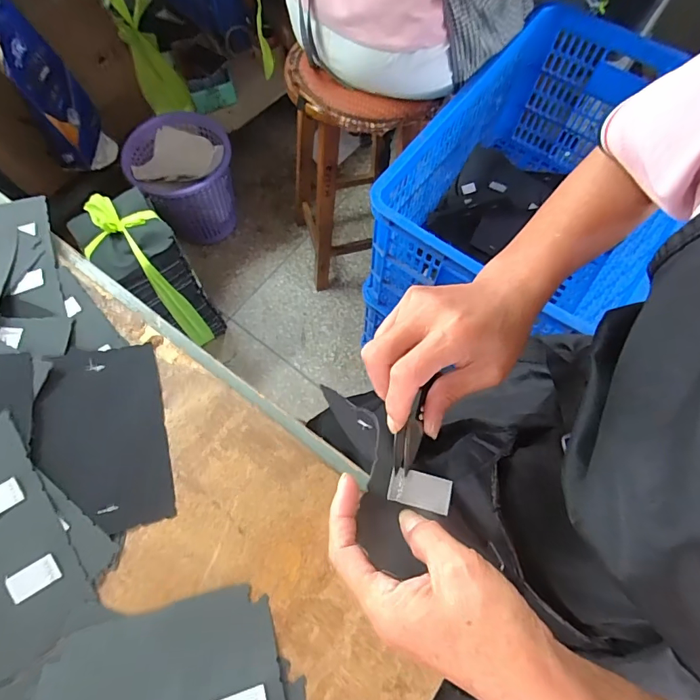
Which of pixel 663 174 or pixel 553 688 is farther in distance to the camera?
pixel 663 174

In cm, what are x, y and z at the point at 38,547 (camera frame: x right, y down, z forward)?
(-24.5, 15.5, 34.1)

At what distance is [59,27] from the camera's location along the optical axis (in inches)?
51.69

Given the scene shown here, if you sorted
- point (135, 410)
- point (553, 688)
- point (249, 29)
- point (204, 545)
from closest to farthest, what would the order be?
1. point (553, 688)
2. point (204, 545)
3. point (135, 410)
4. point (249, 29)

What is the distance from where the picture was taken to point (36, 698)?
0.309 m

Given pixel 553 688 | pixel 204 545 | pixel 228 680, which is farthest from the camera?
pixel 204 545

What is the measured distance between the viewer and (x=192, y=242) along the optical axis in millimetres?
1364

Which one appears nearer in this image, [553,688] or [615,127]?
[553,688]

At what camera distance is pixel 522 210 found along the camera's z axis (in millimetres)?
1024

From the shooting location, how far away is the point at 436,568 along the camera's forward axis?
8.32 inches

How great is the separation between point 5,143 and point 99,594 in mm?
1566

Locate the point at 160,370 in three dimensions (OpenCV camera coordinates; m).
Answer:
(-0.181, 0.020, 0.416)

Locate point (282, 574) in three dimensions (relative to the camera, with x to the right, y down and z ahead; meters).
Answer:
(-0.054, 0.181, 0.354)

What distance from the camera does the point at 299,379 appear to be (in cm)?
126.3

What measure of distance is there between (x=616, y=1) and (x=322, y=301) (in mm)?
998

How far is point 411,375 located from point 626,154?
23.3cm

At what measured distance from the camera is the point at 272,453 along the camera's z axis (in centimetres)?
38.5

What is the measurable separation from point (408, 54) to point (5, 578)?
0.822 metres

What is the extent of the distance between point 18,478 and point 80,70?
1622 millimetres

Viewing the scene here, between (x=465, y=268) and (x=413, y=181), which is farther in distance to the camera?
(x=413, y=181)

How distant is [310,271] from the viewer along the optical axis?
139.9 centimetres

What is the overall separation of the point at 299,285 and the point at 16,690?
1.152 m

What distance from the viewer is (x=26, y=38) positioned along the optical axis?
1040 millimetres
